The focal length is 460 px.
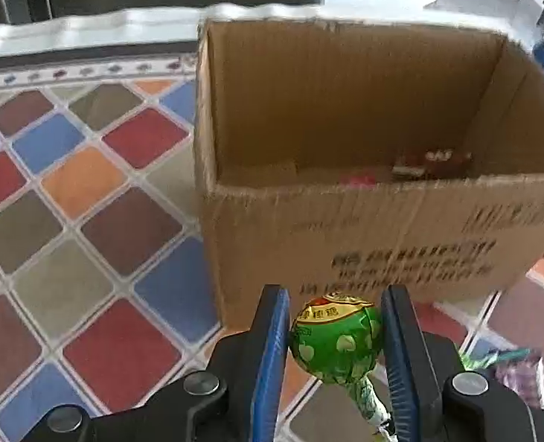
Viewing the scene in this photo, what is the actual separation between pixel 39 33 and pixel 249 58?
434 millimetres

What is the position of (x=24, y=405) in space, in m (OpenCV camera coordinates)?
(-0.178, 0.132, 0.271)

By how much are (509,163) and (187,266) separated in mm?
263

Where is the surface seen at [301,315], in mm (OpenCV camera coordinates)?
(7, 25, 119)

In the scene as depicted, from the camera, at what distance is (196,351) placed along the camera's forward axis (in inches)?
12.01

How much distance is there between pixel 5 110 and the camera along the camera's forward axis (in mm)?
451

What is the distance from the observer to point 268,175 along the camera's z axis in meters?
0.383

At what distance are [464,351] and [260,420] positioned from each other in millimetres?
274

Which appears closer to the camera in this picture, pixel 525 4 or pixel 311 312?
pixel 311 312

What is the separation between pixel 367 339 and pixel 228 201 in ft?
0.335

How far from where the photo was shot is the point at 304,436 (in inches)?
10.70

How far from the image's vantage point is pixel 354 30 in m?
0.286

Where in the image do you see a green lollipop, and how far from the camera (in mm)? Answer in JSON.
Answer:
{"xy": [336, 341], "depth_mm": 111}

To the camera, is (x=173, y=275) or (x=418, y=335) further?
(x=173, y=275)

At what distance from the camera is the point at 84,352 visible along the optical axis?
29.9 cm

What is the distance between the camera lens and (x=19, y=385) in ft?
0.920

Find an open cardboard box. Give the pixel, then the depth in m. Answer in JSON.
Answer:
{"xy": [392, 228], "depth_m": 0.226}

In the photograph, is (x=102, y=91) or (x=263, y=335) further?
(x=102, y=91)

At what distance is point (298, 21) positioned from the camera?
0.280 m
